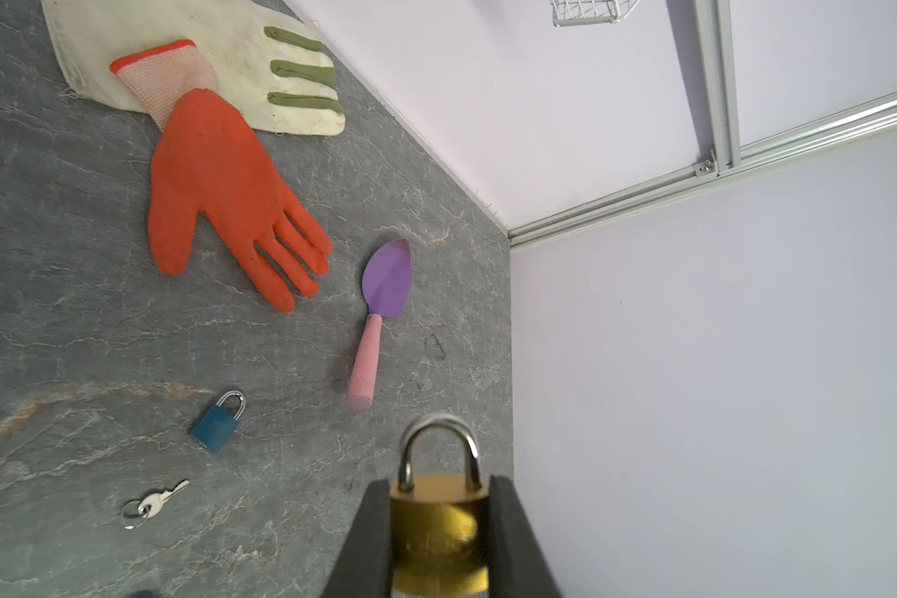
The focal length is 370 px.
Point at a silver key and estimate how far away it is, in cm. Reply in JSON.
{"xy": [152, 505], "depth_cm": 24.1}
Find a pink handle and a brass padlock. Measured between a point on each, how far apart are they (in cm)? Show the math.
Pink handle: at (364, 374), depth ≈ 36.6 cm
Brass padlock: at (441, 505), depth ≈ 8.0 cm
Difference in the image plane ≈ 7.6 cm
Depth difference = 36.6 − 8.0 = 28.6 cm
Distance = √(difference in the image plane² + depth difference²) = √(7.6² + 28.6²) = 29.6 cm
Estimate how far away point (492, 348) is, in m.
0.643
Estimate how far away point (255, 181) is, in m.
0.322
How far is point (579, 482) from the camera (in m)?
0.611
